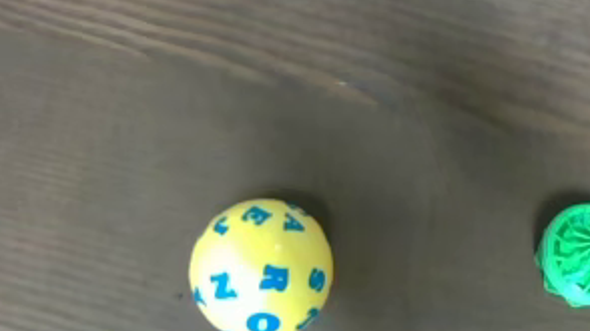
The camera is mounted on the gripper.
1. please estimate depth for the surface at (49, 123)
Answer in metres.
0.387m
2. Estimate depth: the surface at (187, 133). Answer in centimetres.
37.9cm
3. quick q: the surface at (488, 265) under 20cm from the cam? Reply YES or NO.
NO
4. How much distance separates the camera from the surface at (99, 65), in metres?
0.398m
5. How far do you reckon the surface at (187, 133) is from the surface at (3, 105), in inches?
4.1in
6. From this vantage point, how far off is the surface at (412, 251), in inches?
13.5in
